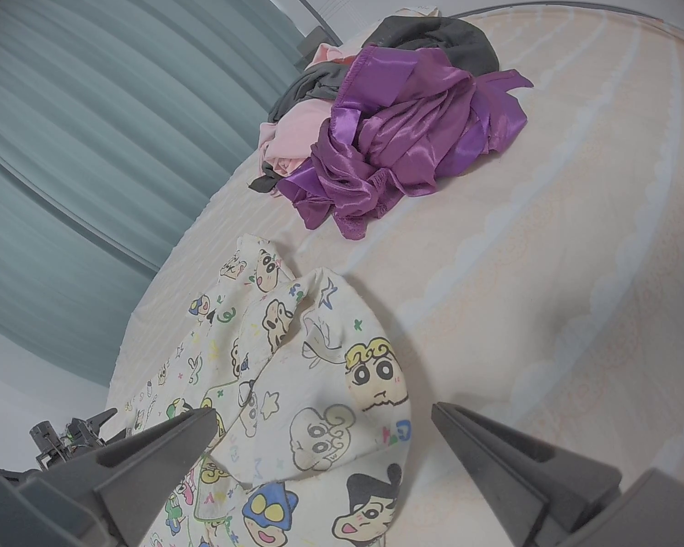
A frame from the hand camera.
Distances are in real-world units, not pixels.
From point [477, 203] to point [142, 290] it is 1900 mm.
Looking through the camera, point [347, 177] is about 204 mm away.
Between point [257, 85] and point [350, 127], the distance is 1449 mm.
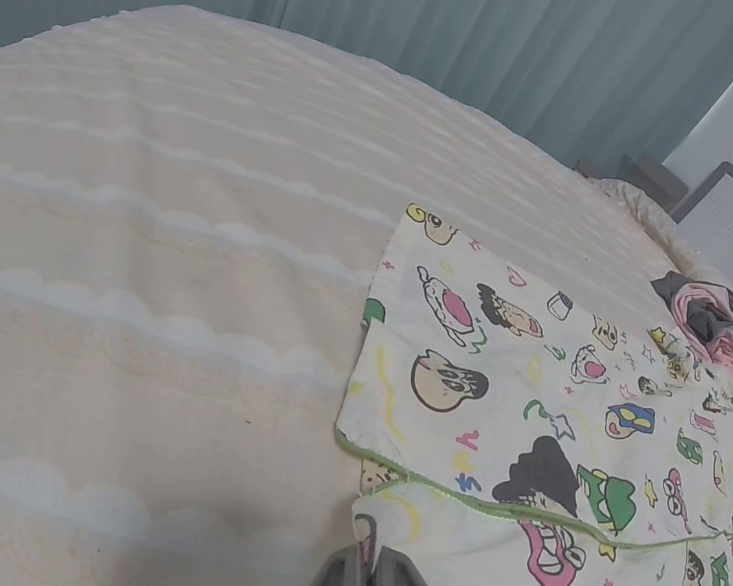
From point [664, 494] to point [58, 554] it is 329 mm.
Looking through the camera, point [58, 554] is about 66 mm away.
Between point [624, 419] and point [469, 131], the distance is 669 mm.
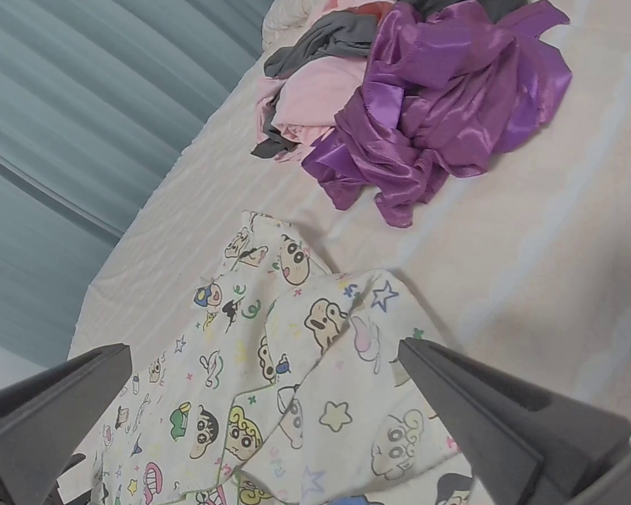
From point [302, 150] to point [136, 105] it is 1231 mm.
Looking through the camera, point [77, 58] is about 866 mm away.
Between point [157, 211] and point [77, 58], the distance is 912 mm.
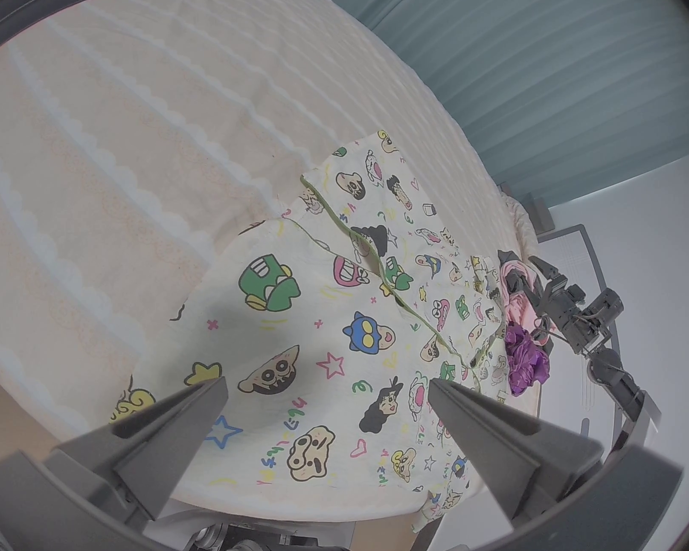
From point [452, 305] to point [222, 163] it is 359 mm.
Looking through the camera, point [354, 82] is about 369 mm away.
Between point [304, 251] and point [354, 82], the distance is 420 mm.
